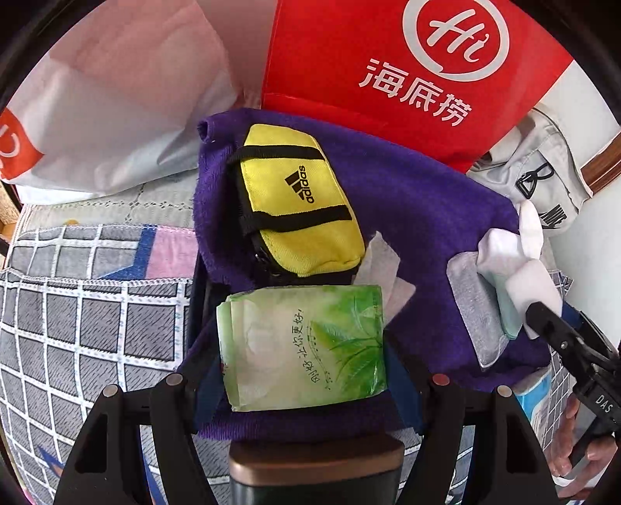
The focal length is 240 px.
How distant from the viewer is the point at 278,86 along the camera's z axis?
136 mm

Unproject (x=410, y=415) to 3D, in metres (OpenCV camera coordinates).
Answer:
(0.036, 0.051, 0.066)

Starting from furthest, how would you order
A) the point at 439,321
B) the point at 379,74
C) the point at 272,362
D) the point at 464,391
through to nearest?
the point at 439,321
the point at 379,74
the point at 272,362
the point at 464,391

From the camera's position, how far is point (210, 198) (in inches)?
4.62

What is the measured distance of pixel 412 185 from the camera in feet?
0.653

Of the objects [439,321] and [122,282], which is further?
[439,321]

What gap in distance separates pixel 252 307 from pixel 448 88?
0.652 ft

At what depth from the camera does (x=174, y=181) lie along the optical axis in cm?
15.3

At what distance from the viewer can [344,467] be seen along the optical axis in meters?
0.071

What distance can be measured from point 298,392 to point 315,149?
0.482ft

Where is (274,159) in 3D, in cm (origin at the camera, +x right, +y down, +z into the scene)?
(-1.9, -6.6, 13.2)

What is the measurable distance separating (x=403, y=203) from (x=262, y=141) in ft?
0.429

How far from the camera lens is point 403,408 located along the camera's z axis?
0.241 feet

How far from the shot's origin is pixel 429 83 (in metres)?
0.115

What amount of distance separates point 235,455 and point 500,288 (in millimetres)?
244

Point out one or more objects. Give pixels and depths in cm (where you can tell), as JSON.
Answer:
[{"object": "loose white tissue", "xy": [382, 268], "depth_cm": 13.8}, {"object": "white plastic bag", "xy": [117, 97]}, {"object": "red paper bag", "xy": [388, 78], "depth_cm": 11.9}, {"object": "green tissue pack", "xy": [303, 346], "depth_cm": 9.6}, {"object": "grey cloth", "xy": [476, 311], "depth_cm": 17.1}, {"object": "grey checked bedspread", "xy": [89, 323]}]

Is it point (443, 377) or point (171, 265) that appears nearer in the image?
point (443, 377)

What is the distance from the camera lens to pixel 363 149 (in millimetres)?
175
